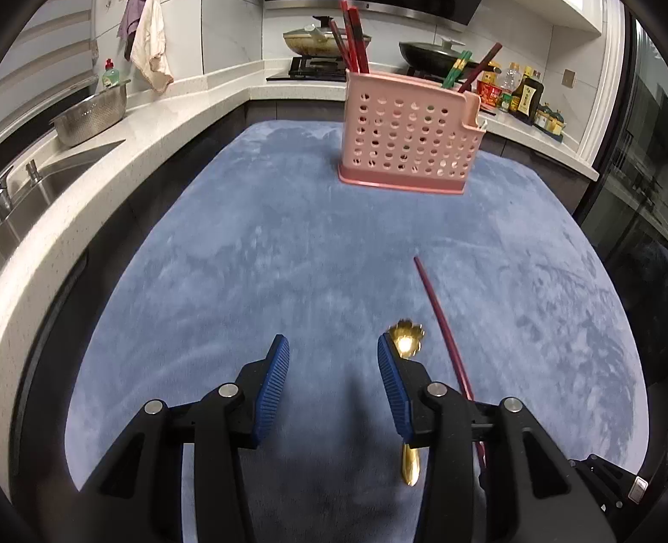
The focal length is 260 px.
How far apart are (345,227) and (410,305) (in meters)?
0.108

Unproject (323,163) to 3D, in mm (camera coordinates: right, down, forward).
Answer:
(-15, -157, 361)

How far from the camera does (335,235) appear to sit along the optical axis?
0.860 ft

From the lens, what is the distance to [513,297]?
22.5 centimetres

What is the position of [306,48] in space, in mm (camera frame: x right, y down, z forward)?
(-91, -743, 641)

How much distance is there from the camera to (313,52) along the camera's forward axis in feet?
2.154

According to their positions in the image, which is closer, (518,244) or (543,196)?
(518,244)

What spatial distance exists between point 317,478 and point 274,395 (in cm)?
9.1

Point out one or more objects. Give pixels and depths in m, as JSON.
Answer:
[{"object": "gold spoon", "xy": [406, 342], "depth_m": 0.179}]

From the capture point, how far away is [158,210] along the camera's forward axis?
35.4cm

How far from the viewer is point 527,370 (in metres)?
0.173

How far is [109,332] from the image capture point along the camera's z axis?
0.557 ft

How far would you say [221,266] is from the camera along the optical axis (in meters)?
0.227

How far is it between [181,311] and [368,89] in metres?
0.286

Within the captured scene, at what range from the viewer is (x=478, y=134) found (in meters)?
0.268

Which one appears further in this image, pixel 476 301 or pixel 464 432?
pixel 476 301

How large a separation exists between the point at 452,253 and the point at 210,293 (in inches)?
9.40

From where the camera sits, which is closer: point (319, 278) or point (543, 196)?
point (319, 278)
